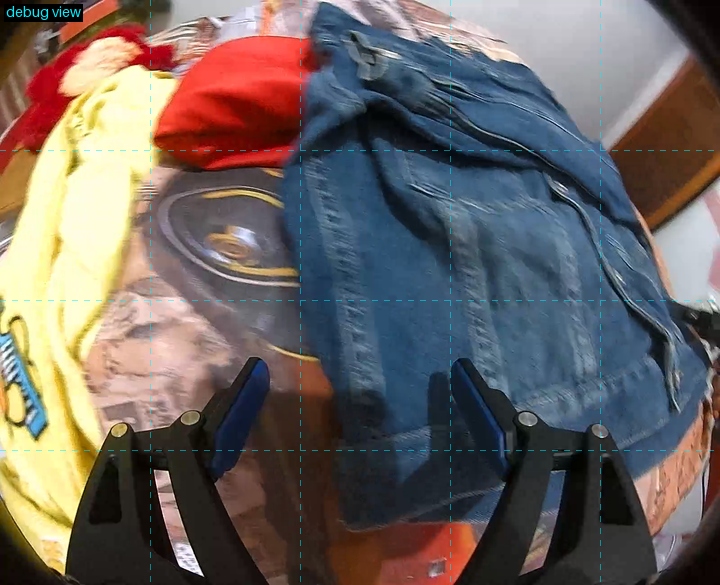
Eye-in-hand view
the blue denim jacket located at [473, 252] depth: 13.5 cm.
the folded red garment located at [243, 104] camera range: 13.6 cm.
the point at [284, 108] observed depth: 14.9 cm.
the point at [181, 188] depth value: 14.1 cm.
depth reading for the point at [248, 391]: 8.6 cm.
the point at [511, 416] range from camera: 7.0 cm.
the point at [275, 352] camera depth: 12.3 cm.
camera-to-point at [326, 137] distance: 14.6 cm.
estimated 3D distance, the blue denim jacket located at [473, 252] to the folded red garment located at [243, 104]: 16.7 cm.
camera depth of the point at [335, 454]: 11.4 cm.
